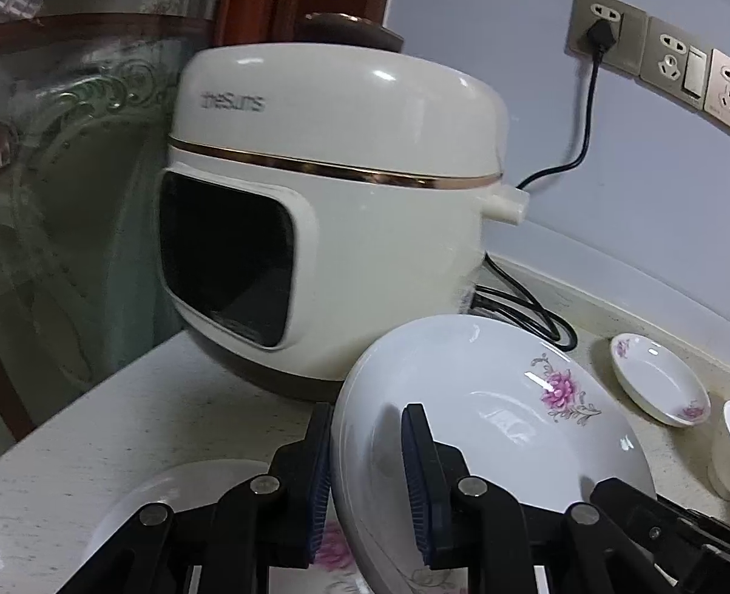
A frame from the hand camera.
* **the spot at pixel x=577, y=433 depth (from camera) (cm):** 13.4
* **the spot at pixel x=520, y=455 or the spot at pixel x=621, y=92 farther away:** spot at pixel x=621, y=92
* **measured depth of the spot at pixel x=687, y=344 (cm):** 33.2
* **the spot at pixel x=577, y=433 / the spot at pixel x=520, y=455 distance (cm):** 3.0
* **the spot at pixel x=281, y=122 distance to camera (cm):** 14.3
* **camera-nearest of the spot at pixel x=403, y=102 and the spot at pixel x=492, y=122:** spot at pixel x=403, y=102
